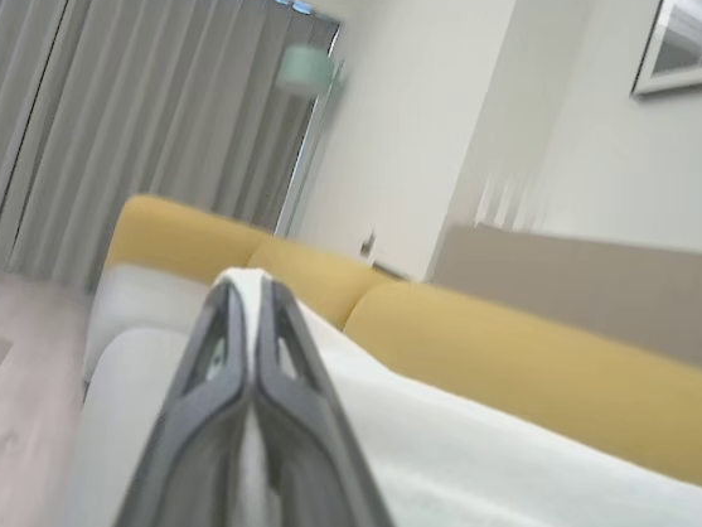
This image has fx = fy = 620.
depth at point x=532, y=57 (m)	2.08
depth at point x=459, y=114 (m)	2.14
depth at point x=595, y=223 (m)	1.83
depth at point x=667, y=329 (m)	1.23
